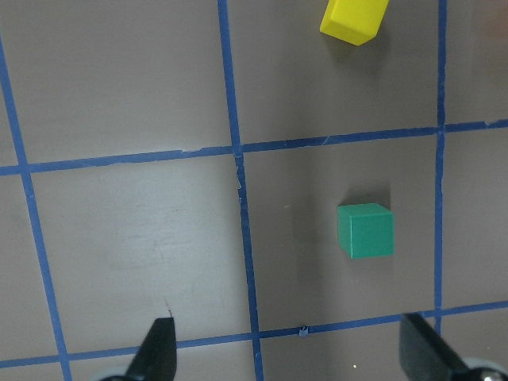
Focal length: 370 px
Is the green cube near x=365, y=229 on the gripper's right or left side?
Right.
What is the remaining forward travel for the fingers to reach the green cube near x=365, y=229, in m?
0.240 m.
